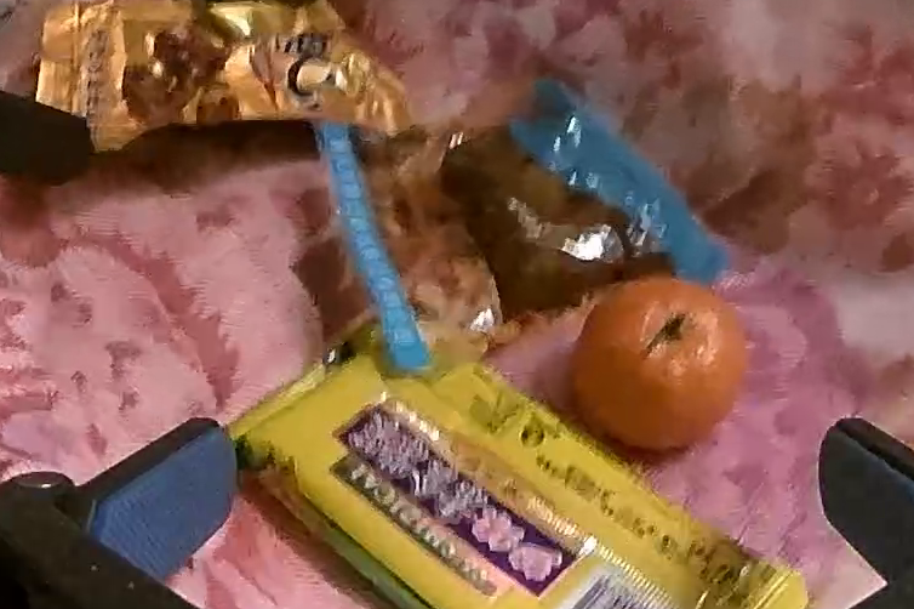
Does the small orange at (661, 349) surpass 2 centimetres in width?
Yep.

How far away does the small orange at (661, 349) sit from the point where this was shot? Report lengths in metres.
0.180 metres.

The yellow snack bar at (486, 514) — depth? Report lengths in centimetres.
16.1 centimetres.

